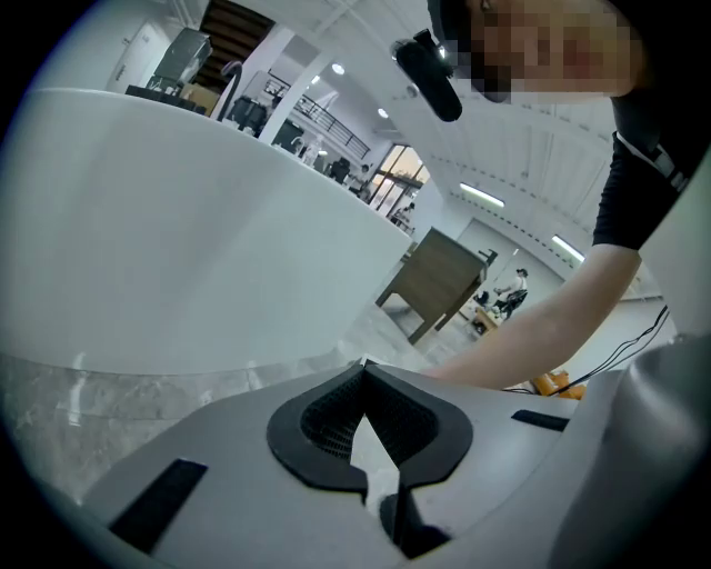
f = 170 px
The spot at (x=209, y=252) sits 8.0 inches from the camera.
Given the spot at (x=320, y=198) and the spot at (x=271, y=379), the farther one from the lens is the spot at (x=271, y=379).
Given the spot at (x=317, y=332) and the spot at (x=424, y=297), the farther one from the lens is the spot at (x=424, y=297).
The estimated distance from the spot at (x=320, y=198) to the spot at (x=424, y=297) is 41.6 inches.
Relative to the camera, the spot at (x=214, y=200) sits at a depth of 6.7 inches.
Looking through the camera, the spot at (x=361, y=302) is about 23.2 inches away.
